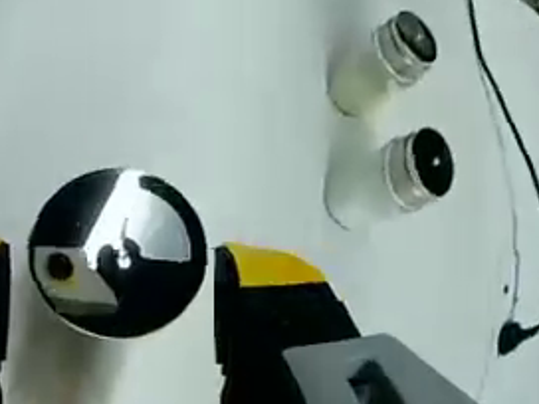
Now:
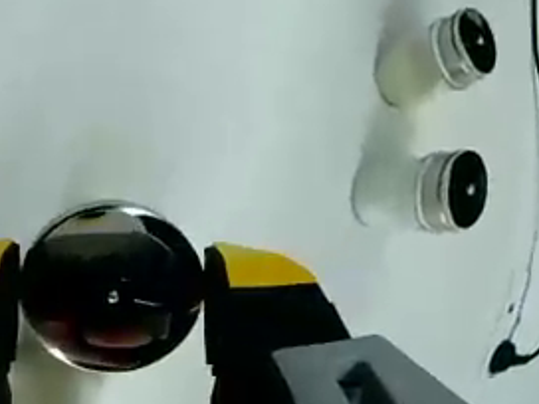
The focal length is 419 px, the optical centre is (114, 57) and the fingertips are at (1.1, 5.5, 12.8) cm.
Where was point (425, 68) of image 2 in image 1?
[375, 76]
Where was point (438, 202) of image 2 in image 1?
[408, 177]
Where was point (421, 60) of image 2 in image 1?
[370, 70]
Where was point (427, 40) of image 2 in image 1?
[371, 49]
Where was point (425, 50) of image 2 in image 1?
[371, 59]
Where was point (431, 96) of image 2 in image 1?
[384, 98]
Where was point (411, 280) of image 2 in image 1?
[400, 268]
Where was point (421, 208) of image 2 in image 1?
[393, 189]
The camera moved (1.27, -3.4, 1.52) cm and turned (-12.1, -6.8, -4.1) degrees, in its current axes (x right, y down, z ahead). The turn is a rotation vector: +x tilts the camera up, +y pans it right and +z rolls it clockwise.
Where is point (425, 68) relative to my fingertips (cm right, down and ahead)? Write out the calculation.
Same point in image 1: (375, 76)
Lens distortion: noticeable, but triangulation still works here
Without the rotation = (375, 76) rotated by (12.1, 6.8, 4.1) degrees = (454, 7)
Shift in y = 7 - 68 = -61 px
Pixels from centre = 7 - 57 = -50 px
Depth = (focal length · move down - pixels from centre · move ahead) / shift = (419 · (-3.4) - (-50) · 1.52) / (-61) = (-1424.6 - (-76)) / (-61) = -1348.6 / (-61) = 22.1 cm
Right of the camera ≈ 20.6 cm
Down from the camera ≈ 0.7 cm
Offset = (right, down, depth) - fingertips = (20.6, 0.7, 22.1) - (1.1, 5.5, 12.8) = (19.5, -4.8, 9.3) cm
Would closing now pinch that exact spot? no
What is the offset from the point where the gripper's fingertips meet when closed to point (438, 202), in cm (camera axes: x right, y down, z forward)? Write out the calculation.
Same point in image 1: (408, 177)
Lens distortion: too large to triangulate
Depth by eye ≈ 15.7 cm
Right of the camera ≈ 16.7 cm
Down from the camera ≈ 7.5 cm
Offset = (right, down, depth) - fingertips = (16.7, 7.5, 15.7) - (1.1, 5.5, 12.8) = (15.6, 2.0, 2.9) cm
Would closing now pinch that exact spot? no
